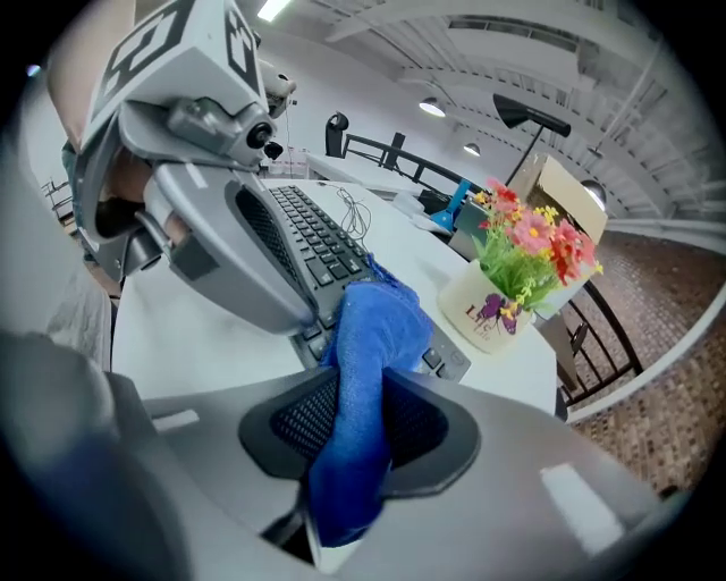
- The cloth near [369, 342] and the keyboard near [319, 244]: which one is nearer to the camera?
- the cloth
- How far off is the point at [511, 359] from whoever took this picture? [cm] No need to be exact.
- approximately 20 cm
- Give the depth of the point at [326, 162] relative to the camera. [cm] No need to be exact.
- approximately 79 cm
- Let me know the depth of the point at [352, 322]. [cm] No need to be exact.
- approximately 11 cm
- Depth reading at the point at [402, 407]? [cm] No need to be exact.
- approximately 8 cm
